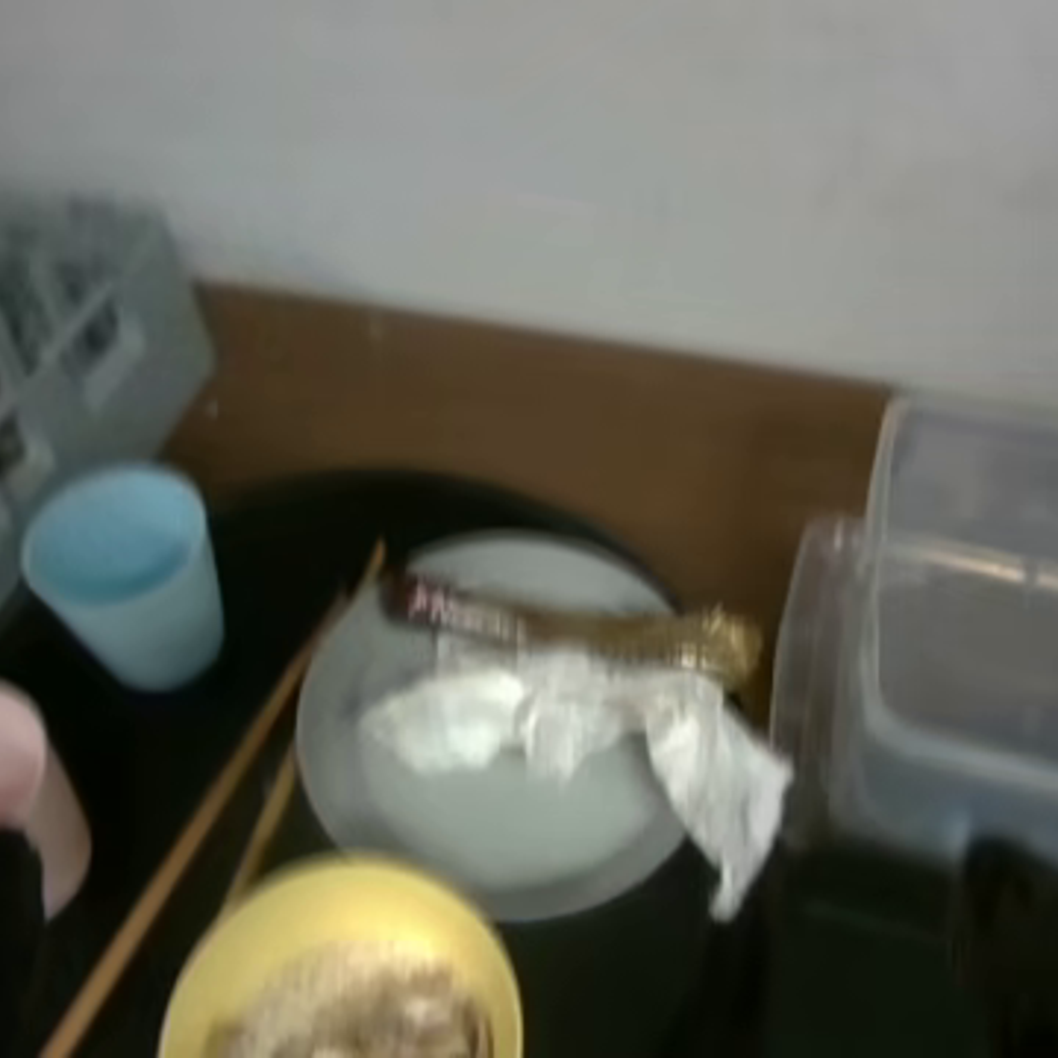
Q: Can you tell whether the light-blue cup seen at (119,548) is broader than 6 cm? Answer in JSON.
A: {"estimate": true}
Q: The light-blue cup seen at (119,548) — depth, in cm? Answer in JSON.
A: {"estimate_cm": 44.2}
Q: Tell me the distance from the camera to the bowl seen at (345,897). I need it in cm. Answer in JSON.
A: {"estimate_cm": 35.9}
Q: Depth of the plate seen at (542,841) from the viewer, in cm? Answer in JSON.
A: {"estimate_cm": 40.6}
